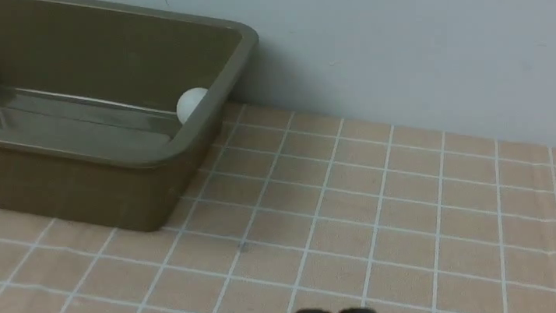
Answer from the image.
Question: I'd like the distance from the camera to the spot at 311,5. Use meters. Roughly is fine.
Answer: 0.63 m

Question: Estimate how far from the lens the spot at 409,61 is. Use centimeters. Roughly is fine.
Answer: 64 cm

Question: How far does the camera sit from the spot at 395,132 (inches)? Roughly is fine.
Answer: 26 in

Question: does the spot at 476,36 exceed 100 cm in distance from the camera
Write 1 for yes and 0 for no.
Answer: 0

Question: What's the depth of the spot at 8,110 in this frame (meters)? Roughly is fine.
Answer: 0.67 m

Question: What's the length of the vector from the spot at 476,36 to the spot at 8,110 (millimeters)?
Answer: 427 mm

